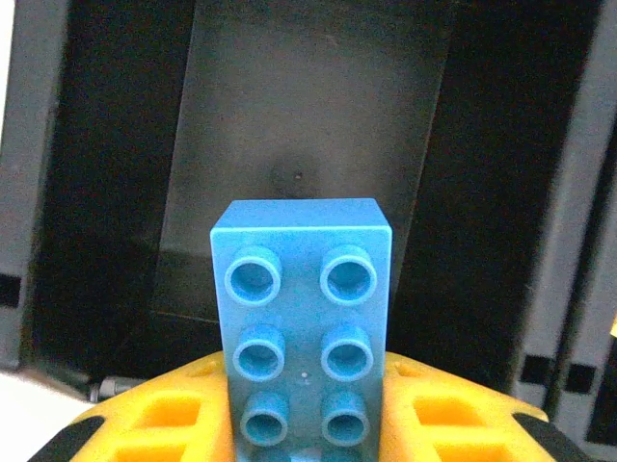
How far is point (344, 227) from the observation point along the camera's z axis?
0.214ft

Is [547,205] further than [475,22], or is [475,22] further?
[475,22]

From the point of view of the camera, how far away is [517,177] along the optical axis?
98 millimetres

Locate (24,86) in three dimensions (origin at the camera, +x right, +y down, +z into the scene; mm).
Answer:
(-54, -28, 72)

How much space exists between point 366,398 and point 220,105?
0.389 ft

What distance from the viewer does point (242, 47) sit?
14.4 centimetres

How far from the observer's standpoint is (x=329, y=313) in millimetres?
70

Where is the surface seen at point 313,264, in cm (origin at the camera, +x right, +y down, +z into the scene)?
(0.2, 0.6, 6.7)

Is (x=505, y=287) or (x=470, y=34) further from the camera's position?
(x=470, y=34)

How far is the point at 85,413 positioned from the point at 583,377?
0.102 m

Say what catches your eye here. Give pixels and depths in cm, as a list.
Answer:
- blue brick [301, 308]: 6.9 cm

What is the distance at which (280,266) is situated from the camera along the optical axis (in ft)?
0.215

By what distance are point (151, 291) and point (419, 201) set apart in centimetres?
11.5

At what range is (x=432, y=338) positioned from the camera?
129mm

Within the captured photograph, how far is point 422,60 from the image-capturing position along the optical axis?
0.149 meters

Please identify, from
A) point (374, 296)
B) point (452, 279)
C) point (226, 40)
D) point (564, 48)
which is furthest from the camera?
point (226, 40)

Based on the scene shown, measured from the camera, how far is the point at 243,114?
0.485 ft

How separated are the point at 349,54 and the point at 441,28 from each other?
0.038 meters
